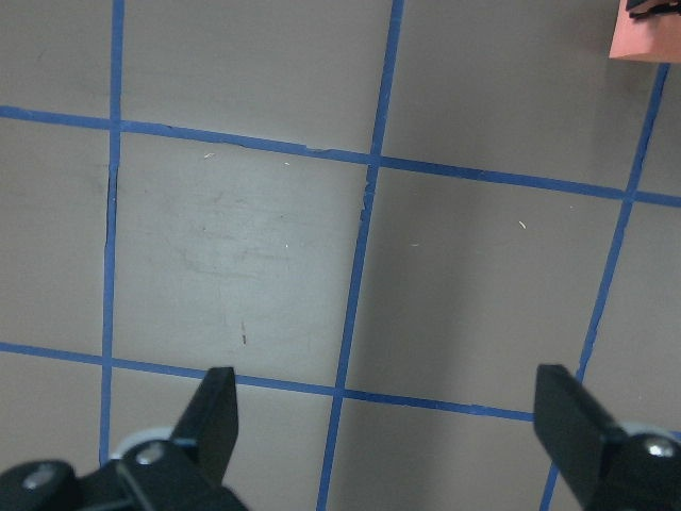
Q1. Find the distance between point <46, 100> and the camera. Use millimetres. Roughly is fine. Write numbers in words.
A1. four hundred fifty millimetres

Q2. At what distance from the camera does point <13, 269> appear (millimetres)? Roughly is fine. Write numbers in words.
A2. four hundred eighty-eight millimetres

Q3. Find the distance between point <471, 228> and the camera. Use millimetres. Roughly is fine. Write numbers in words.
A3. four hundred seventy-two millimetres

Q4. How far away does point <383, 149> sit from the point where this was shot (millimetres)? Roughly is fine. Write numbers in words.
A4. four hundred fifty-six millimetres

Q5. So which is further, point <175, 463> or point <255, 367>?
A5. point <255, 367>

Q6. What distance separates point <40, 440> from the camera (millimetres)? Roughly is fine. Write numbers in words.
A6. five hundred thirty-three millimetres

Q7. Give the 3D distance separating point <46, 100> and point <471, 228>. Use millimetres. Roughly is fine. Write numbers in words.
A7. four hundred eight millimetres

